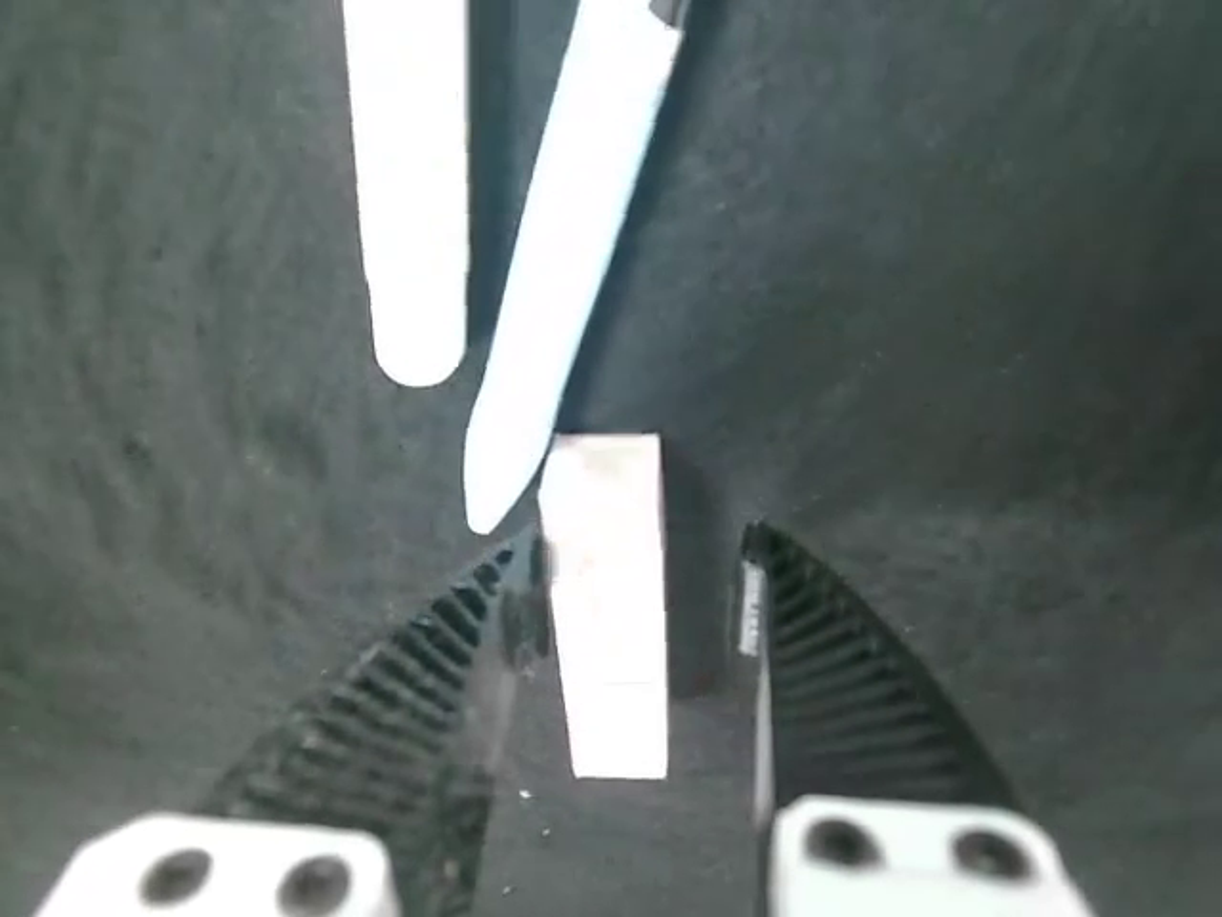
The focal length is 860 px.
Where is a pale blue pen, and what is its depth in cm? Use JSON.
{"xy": [571, 230], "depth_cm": 10.2}
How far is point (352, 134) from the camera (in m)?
0.11
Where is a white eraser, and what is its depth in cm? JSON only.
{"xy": [608, 614], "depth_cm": 13.0}
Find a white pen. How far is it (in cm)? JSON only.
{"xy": [409, 193], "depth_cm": 10.2}
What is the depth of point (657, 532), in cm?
12.6
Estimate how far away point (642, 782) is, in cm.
16.6
